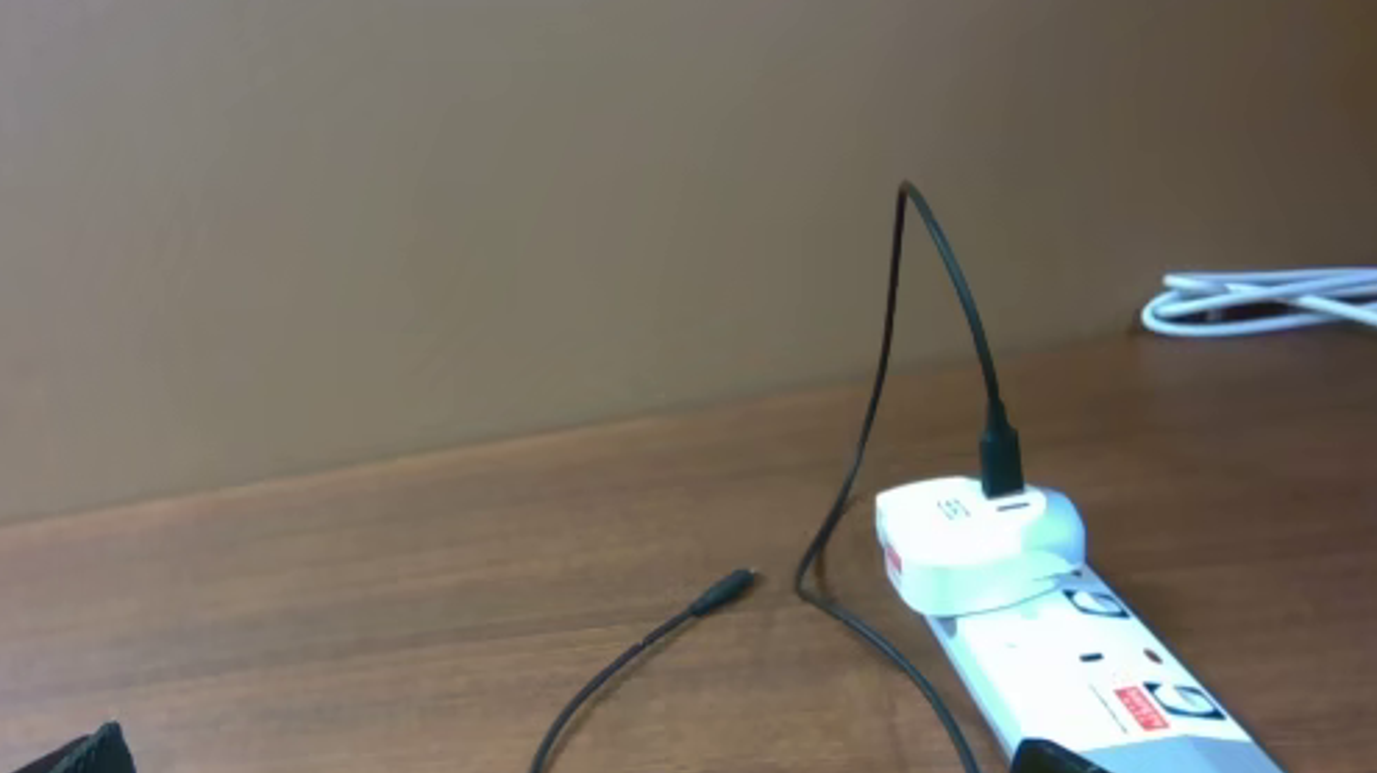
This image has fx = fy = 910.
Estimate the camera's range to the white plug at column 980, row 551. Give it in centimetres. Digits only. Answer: 33.0
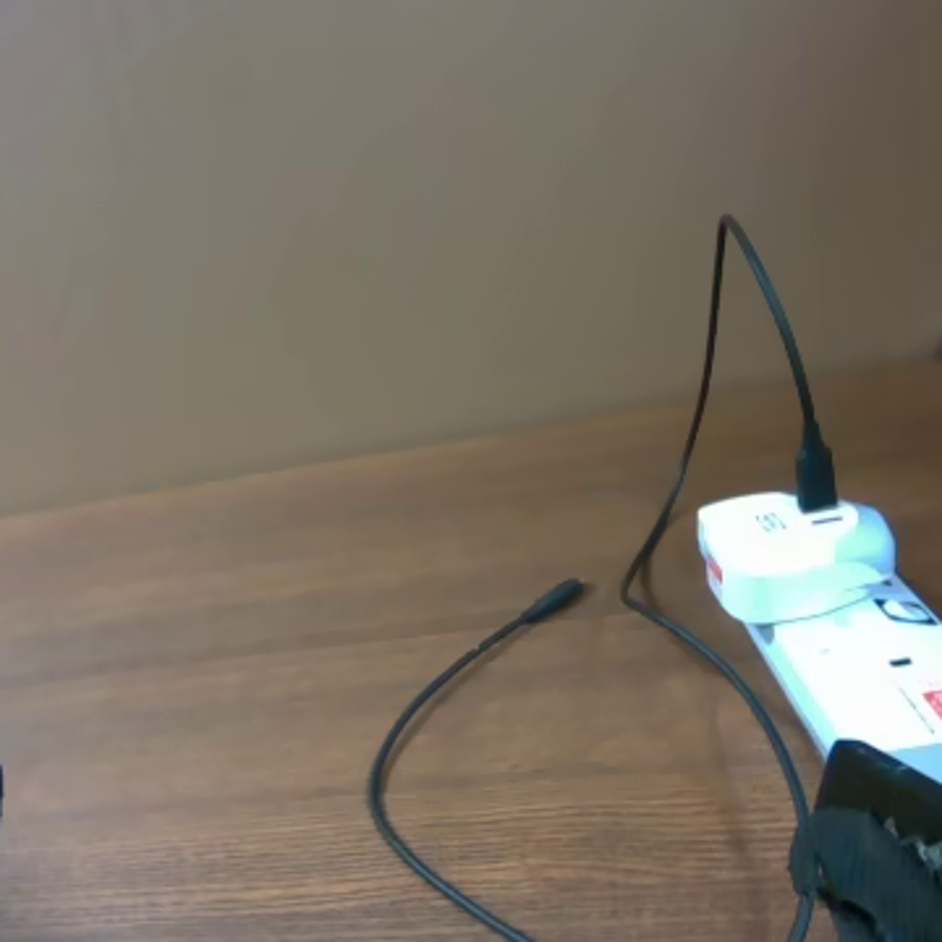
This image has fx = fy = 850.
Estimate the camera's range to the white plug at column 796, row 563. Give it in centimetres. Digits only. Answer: 32.9
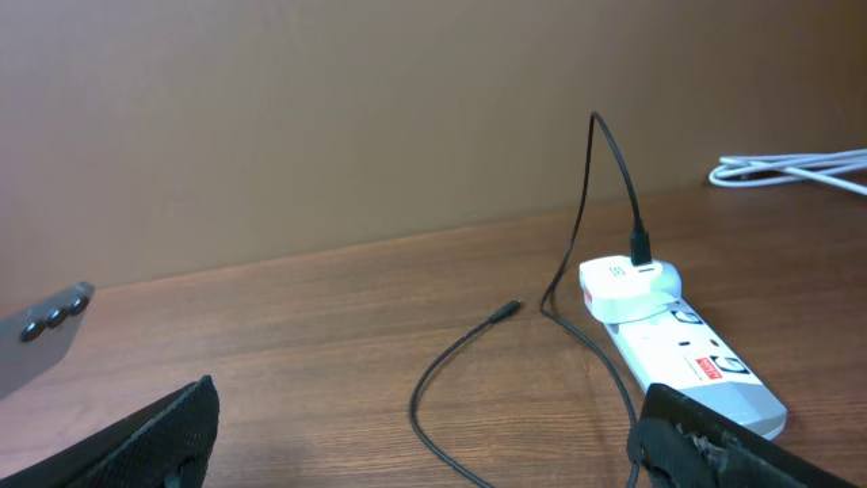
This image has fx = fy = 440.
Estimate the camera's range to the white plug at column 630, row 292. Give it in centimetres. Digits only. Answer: 33.0
